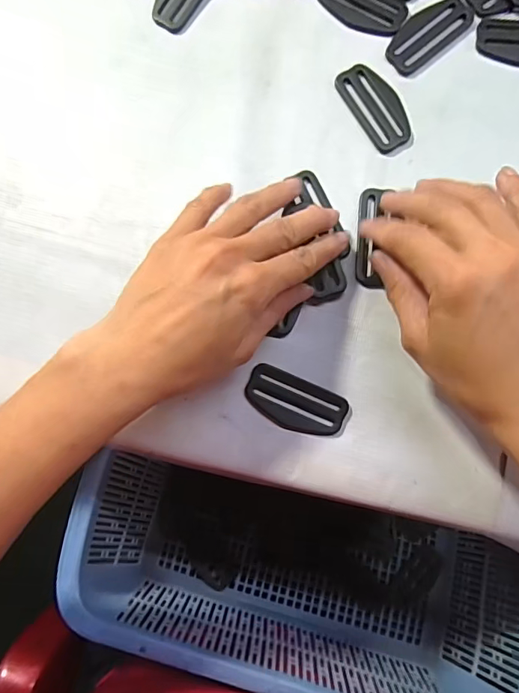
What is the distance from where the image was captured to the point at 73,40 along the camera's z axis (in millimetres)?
323

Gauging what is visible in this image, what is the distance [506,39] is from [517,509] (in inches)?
11.37

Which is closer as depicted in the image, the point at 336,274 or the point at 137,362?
the point at 137,362

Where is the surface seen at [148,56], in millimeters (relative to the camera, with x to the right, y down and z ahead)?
(-74, -190, 317)

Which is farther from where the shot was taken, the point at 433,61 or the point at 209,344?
the point at 433,61

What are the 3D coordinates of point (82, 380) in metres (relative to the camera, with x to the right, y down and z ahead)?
(-0.082, 0.016, 0.211)

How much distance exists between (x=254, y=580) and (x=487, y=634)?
19.4cm

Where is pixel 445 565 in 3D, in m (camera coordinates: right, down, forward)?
(0.171, 0.202, 0.421)

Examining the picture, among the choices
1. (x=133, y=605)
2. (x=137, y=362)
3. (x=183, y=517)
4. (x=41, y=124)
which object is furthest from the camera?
(x=183, y=517)

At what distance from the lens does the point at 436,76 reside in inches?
12.11

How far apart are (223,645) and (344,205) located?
0.322 meters

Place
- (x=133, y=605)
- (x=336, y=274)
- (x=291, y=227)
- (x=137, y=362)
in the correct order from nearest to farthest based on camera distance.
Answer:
(x=137, y=362) < (x=291, y=227) < (x=336, y=274) < (x=133, y=605)

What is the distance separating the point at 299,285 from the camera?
26.2 cm

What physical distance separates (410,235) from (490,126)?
0.413 feet

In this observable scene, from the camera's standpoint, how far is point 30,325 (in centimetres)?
28.6

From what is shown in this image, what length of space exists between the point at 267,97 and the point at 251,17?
5.7cm

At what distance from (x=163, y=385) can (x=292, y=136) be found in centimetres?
18.4

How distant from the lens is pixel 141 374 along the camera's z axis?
21.4 centimetres

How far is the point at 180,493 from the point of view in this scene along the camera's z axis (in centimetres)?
44.0

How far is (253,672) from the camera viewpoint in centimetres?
31.4

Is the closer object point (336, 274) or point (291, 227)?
point (291, 227)

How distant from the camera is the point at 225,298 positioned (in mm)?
220

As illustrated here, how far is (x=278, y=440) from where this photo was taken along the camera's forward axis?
0.270 metres
